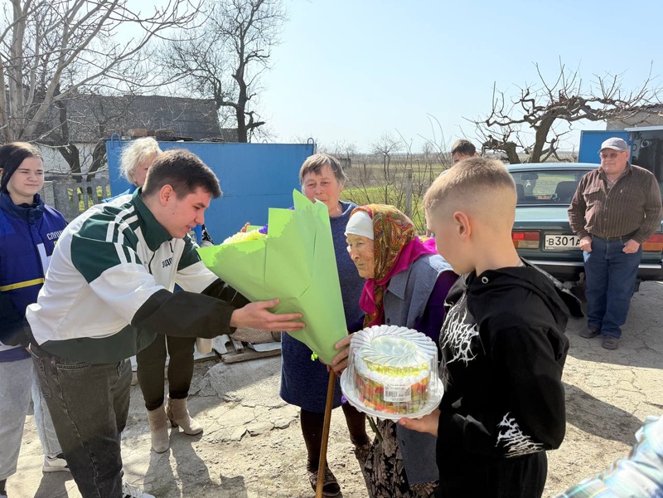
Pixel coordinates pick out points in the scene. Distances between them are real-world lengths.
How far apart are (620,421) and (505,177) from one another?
10.3ft

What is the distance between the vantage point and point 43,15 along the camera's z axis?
4.13 metres

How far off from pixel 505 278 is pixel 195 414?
10.5 ft

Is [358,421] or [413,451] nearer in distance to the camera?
[413,451]

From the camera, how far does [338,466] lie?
2883mm

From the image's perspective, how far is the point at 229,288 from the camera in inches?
87.2

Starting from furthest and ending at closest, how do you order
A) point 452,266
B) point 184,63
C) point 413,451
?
point 184,63, point 413,451, point 452,266

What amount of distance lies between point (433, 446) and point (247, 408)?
2299 mm

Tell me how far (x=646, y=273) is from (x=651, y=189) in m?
1.09

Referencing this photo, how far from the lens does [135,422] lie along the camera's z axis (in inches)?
137

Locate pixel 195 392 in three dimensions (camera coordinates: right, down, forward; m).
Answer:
(-1.23, 1.30, 3.90)

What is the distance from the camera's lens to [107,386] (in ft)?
6.36

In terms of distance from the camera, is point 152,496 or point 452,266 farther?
point 152,496

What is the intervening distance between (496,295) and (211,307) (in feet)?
3.17

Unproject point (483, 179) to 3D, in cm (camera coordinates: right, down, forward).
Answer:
(44, -20, 123)

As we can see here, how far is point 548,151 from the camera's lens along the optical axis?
1034cm

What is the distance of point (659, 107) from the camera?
978cm

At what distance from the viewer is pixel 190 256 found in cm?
228

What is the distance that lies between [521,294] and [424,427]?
0.49 meters

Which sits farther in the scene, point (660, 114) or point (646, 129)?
point (660, 114)

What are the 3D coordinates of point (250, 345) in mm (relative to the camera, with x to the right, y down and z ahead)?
(-866, 1035, 4586)

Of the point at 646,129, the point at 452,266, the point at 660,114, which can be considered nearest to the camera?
the point at 452,266

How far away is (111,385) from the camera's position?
78.1 inches
